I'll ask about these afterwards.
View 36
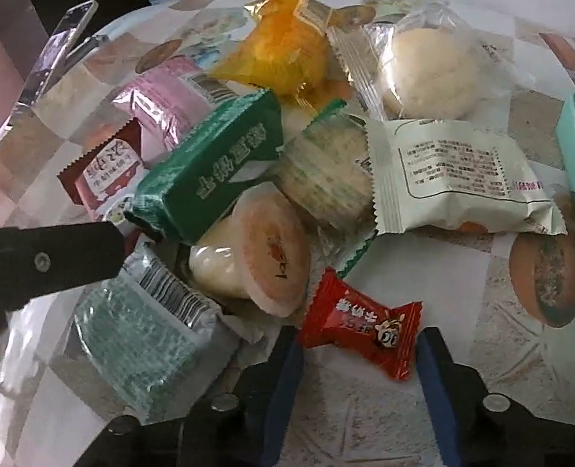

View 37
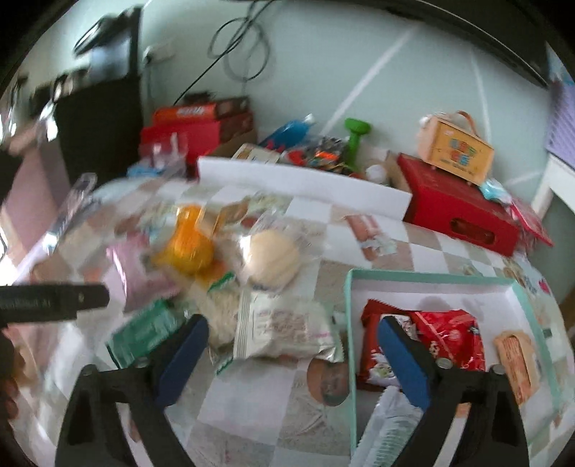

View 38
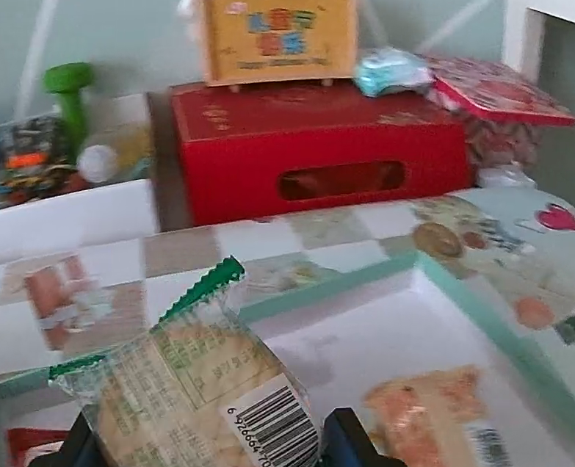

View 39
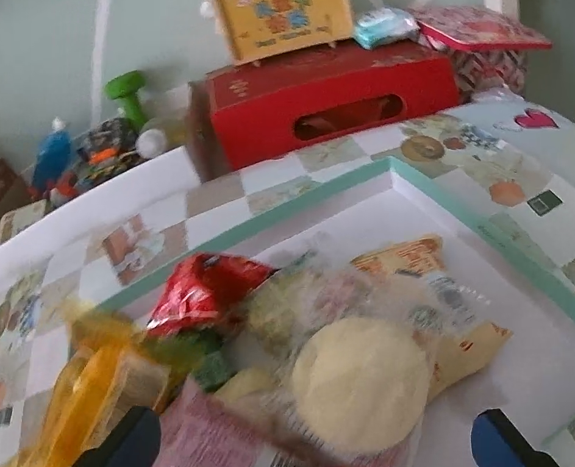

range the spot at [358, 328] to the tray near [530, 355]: 11.2 cm
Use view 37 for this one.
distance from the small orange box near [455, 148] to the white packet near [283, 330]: 58.6 cm
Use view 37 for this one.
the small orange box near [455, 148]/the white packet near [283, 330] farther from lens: the small orange box
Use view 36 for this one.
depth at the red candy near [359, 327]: 11.2 cm
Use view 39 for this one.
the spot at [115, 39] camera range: 55.9 cm
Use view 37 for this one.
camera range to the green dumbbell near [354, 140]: 52.2 cm
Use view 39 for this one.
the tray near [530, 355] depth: 16.8 cm
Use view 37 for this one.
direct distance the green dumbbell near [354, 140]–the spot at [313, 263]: 44.0 cm
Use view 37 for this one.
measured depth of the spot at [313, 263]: 24.9 cm
